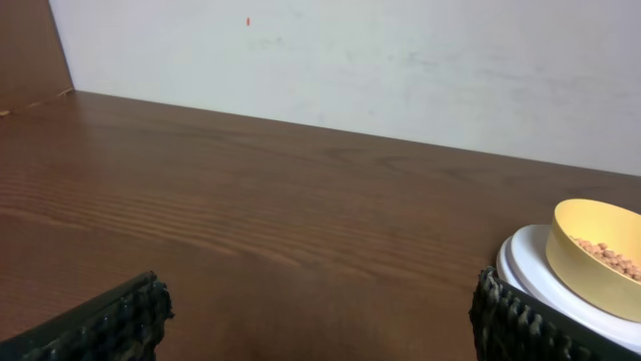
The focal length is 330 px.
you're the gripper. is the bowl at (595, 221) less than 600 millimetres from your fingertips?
Yes
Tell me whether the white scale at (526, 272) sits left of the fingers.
No
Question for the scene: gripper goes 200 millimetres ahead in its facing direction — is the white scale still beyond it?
No
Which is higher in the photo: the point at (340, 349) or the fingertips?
The fingertips
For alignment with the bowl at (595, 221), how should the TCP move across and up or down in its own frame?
Right: 272 millimetres and down: 105 millimetres
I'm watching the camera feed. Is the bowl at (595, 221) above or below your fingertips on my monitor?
Above
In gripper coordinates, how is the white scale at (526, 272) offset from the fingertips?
Right: 185 millimetres, down: 132 millimetres and forward: 157 millimetres
